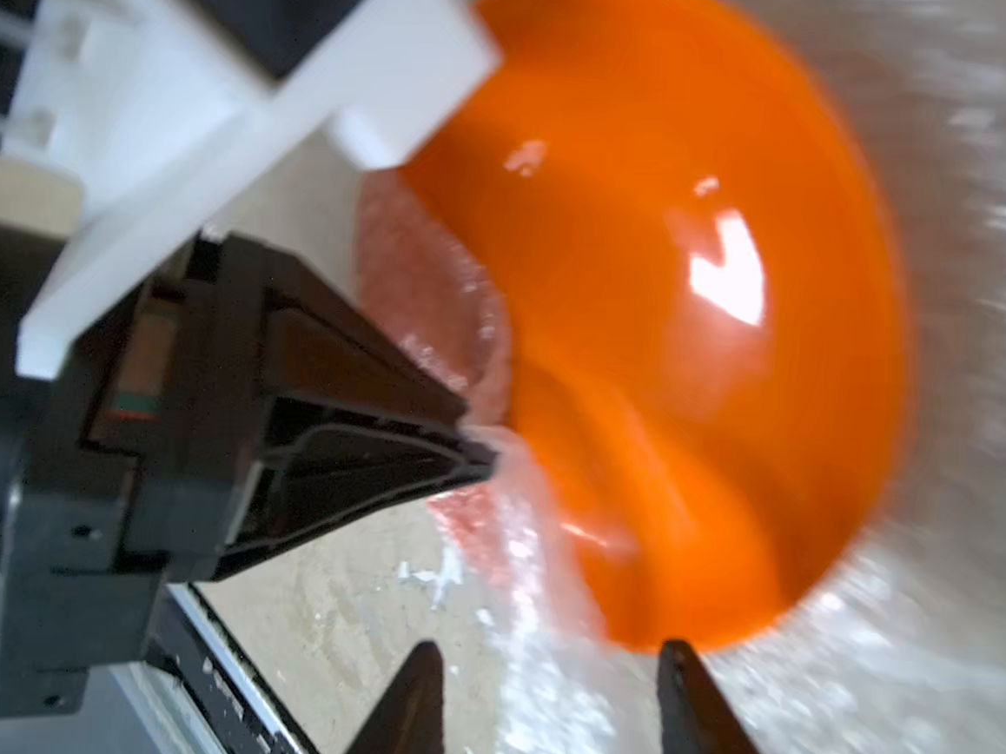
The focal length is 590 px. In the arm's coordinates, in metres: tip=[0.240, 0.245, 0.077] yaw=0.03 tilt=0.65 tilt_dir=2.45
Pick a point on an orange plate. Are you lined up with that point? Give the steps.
Orange plate: at (646, 175)
Where the gripper would land if it went straight down: (679, 537)
Gap right in the image ≈ -0.009 m
Gap up in the image ≈ 0.089 m
Image right, in the arm's axes = (cos(yaw), sin(yaw)) = (cos(0.03), sin(0.03)) = (1.000, 0.030)
Image up, in the arm's axes = (-sin(yaw), cos(yaw)) = (-0.030, 1.000)
Move = gap right · image right + gap up · image up = -0.009 · (1.000, 0.030) + 0.089 · (-0.030, 1.000) = (-0.012, 0.089) m
Goal = tip + move = (0.240, 0.245) + (-0.012, 0.089) = (0.228, 0.334) m
Length of the move = √((-0.012)² + 0.089²) = 0.090 m
Lined up (within 0.02 m)? 0.090 ≥ 0.02, so no
